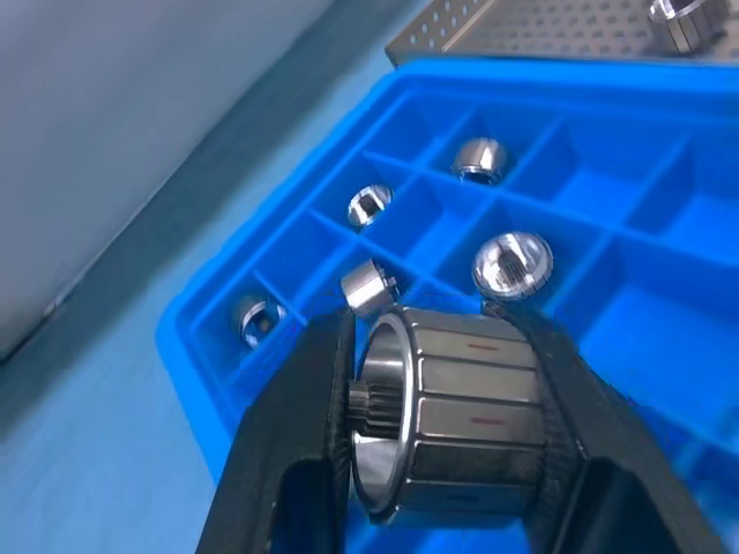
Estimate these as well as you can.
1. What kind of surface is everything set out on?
It all seems to rest on a flat, bluish surface beside a pale wall or panel.
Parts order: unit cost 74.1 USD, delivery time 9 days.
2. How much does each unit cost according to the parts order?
Each unit costs 74.1 USD.
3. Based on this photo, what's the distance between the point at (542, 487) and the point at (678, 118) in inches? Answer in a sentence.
The point at (678, 118) lies at a distance from the point at (542, 487) of about 6.5 inches.
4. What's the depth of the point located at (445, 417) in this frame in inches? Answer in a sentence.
The distance from the camera to the point located at (445, 417) is 2.6 inches.
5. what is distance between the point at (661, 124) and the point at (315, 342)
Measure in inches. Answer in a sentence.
A string stretched from the point at (661, 124) to the point at (315, 342) would measure 6.9 inches.
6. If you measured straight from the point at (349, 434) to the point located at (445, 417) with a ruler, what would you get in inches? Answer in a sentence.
The point at (349, 434) and the point located at (445, 417) are 0.7 inches apart.
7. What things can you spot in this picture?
Shiny metal cylinders, divided tray, perforated metal tray, black gripper fingers
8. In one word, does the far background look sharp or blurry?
Blurry
